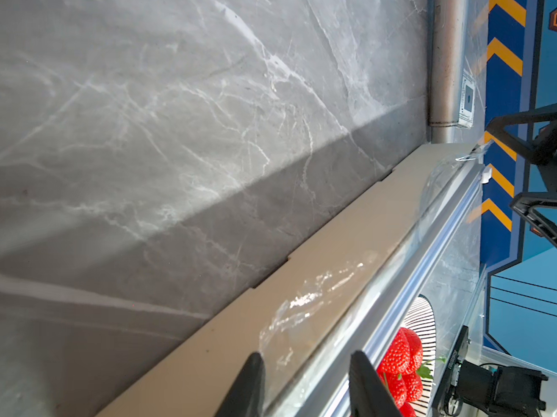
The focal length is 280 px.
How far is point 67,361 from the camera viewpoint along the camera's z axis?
110 millimetres

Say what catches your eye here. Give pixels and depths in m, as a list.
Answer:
- box (220,352): 0.130 m

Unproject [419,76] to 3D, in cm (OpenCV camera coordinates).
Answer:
(15.3, -13.3, 29.0)

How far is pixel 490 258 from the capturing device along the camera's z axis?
688 millimetres

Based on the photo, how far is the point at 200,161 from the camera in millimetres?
135

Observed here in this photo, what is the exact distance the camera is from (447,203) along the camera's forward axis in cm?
21.4

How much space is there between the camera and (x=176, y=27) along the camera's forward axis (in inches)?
4.81

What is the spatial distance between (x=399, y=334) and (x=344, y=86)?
188 mm

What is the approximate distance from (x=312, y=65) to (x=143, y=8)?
0.098m

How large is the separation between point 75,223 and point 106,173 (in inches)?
0.75

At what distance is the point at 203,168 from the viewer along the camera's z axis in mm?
137

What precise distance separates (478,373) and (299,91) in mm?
600

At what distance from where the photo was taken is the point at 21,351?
0.102 m

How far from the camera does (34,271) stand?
4.00 inches

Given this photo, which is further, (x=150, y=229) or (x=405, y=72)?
(x=405, y=72)

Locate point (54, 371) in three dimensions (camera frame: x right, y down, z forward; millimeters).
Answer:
(-76, 53, 108)

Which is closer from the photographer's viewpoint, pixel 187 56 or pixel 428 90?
pixel 187 56

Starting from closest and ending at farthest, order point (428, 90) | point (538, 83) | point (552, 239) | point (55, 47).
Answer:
point (55, 47) → point (552, 239) → point (428, 90) → point (538, 83)
